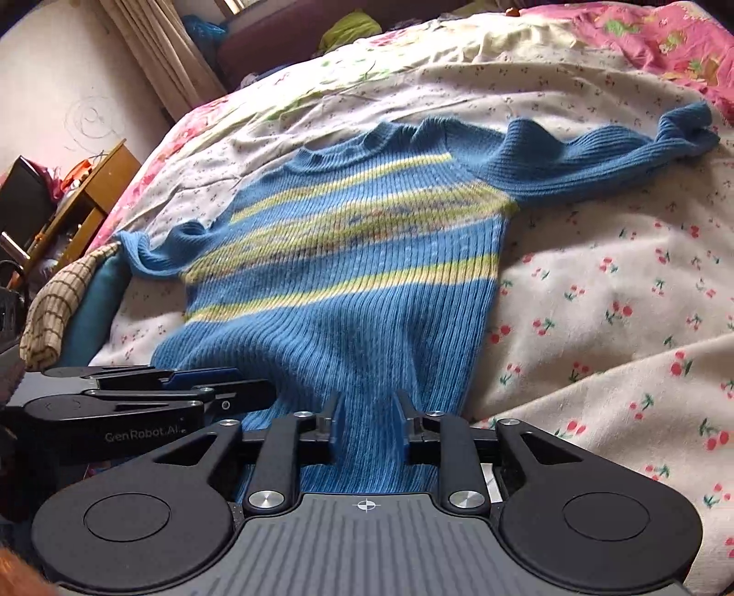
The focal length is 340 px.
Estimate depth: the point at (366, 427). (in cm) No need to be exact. ~19 centimetres.
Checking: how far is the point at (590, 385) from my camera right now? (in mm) ~143 millimetres.
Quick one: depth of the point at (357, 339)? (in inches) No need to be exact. ~8 inches.
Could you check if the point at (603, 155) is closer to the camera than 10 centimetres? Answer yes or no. No.
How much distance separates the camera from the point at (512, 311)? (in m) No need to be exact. ~0.20 metres.
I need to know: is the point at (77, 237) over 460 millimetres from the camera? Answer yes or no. Yes.
